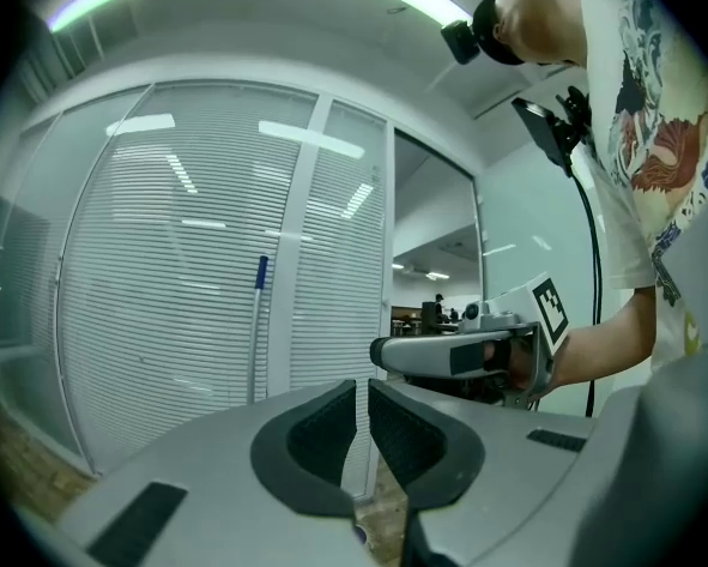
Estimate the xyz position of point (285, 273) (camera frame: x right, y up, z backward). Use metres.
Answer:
(-0.279, 0.040, -0.716)

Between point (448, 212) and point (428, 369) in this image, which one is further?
point (448, 212)

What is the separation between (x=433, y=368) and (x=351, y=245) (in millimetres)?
792

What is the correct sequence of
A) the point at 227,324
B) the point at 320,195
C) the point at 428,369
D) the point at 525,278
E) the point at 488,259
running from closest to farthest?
the point at 428,369, the point at 227,324, the point at 320,195, the point at 525,278, the point at 488,259

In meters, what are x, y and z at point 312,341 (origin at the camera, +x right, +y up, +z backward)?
(-0.179, -0.244, -0.739)

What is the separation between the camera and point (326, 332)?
0.767 meters

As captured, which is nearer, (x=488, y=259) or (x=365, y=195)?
(x=365, y=195)

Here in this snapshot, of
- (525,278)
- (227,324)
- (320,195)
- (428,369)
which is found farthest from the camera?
(525,278)

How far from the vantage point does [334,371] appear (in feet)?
2.487

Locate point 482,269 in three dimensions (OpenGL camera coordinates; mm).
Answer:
(1093, 131, -1347)

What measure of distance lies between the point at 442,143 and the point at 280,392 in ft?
6.806

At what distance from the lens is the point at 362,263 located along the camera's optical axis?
868 mm

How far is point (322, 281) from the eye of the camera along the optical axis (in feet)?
2.584

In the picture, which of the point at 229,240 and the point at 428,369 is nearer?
the point at 428,369

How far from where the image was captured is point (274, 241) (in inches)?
28.42

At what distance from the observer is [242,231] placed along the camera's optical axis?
0.684m

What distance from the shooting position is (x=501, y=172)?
1.146 meters

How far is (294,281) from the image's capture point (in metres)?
0.725

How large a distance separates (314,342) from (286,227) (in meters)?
0.507

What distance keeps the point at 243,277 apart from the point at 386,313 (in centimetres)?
66.1

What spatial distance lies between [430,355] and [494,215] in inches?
67.65

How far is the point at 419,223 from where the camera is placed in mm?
2937

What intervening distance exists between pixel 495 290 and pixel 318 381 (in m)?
1.426
